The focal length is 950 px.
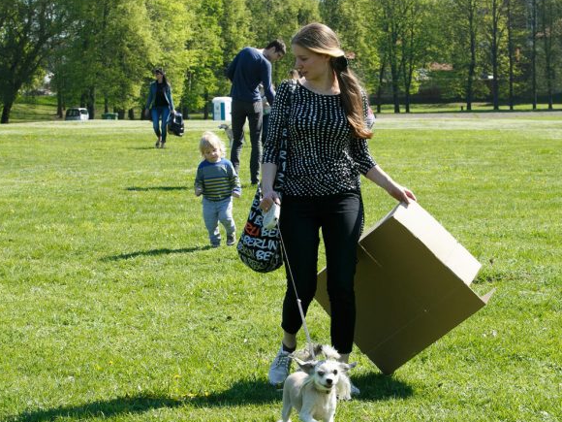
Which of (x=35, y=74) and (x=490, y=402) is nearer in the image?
(x=490, y=402)

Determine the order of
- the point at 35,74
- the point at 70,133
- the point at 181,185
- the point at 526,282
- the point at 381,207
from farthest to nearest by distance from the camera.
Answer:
1. the point at 35,74
2. the point at 70,133
3. the point at 181,185
4. the point at 381,207
5. the point at 526,282

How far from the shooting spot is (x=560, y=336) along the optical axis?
6.43m

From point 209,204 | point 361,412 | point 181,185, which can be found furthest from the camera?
point 181,185

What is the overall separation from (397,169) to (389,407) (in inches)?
525

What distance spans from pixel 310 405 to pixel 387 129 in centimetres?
3335

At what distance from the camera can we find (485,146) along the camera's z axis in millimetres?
24412

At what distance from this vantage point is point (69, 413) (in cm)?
510

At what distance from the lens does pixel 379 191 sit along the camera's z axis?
1447 centimetres

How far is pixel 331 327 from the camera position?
5.47 meters

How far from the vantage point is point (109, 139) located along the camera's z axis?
98.3ft

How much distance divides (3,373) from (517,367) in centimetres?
316

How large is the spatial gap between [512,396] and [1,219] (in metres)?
8.45

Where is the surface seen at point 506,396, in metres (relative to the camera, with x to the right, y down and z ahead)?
(1.25, 1.03, 5.26)

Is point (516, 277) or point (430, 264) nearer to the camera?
point (430, 264)

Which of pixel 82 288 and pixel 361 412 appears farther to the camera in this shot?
pixel 82 288

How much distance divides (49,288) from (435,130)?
28.6 meters

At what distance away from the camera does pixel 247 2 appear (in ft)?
256

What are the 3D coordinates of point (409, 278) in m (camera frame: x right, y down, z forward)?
(0.76, 0.40, 5.58)

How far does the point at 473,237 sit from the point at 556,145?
15253 mm

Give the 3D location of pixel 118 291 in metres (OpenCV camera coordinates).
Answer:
(-1.37, 0.68, 8.03)

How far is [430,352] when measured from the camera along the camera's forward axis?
617 centimetres

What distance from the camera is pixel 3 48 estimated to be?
214 ft
